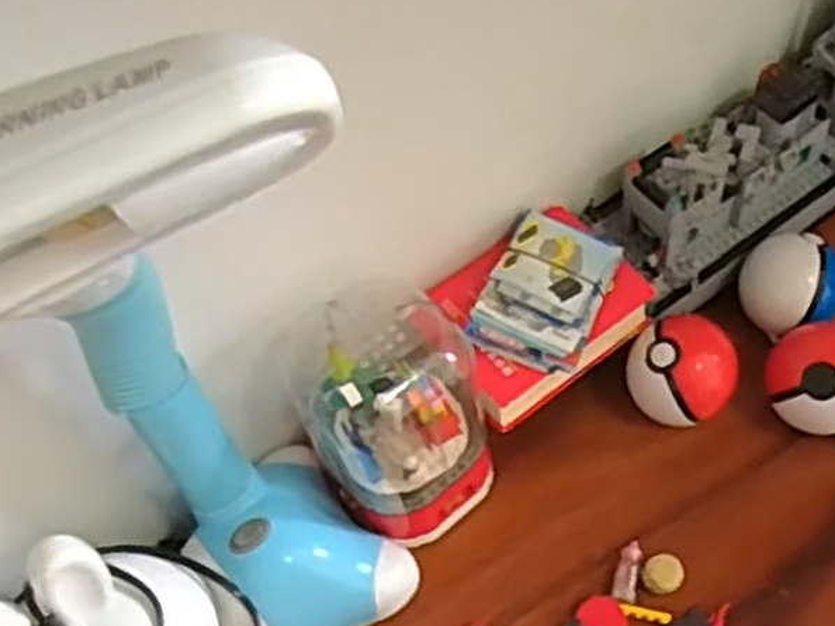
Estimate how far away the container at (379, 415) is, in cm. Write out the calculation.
Edges: (345, 290), (449, 529)
Actual span ≈ 15.8 cm
Span in pixels = √((449 − 345)² + (529 − 290)²) = 261 px
Focal length ≈ 1000 px
Distance = focal length × actual span / span in pixels = 1000 × 15.8 / 261 = 60.5 cm
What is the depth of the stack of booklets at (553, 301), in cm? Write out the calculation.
Edges: (574, 227), (515, 362)
Actual span ≈ 9.4 cm
Span in pixels = √((574 − 515)² + (362 − 227)²) = 147 px
Distance = focal length × actual span / span in pixels = 1000 × 9.4 / 147 = 63.9 cm
